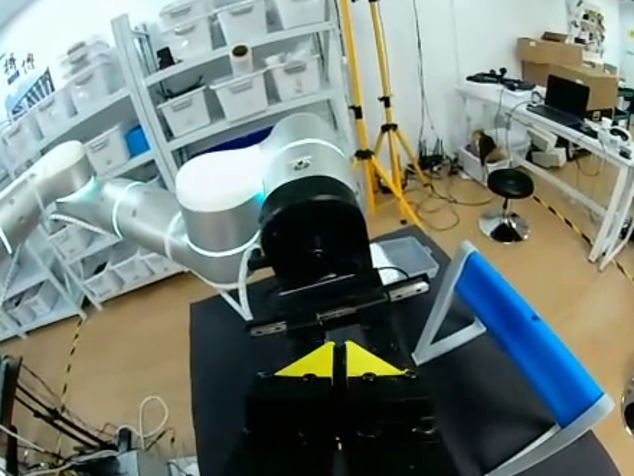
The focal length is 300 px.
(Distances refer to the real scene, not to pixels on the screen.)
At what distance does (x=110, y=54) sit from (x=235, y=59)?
3.292ft

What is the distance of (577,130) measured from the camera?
1.184m

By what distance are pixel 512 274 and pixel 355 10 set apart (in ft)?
6.881

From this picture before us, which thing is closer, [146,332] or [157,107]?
[157,107]

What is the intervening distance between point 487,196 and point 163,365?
256.8 centimetres

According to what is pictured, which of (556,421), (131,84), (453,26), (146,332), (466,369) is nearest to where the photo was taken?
(556,421)

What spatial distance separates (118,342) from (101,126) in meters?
1.536

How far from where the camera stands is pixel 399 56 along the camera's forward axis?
206.8 centimetres

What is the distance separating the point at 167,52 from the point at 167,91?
30.6cm

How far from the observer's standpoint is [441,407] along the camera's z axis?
1.471ft

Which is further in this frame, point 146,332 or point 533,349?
point 146,332

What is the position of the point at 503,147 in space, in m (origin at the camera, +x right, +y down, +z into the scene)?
(1.577, -0.775, 2.160)

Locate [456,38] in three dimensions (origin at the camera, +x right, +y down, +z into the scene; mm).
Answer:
(1193, -1780, 2062)

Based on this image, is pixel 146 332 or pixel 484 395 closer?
pixel 484 395

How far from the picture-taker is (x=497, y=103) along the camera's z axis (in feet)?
5.628

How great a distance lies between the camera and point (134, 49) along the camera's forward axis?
1.200 meters

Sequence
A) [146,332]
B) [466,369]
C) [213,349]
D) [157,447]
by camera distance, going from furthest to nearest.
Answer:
[146,332]
[157,447]
[213,349]
[466,369]

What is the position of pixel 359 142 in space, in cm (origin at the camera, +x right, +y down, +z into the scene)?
(25.7, -59.3, 180.5)

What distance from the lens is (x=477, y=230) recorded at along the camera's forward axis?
1.864 meters

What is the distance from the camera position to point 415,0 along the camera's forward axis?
180.3cm

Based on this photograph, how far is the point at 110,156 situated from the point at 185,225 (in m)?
1.612

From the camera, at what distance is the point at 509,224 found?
1719 mm

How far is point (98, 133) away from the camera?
1.714 metres
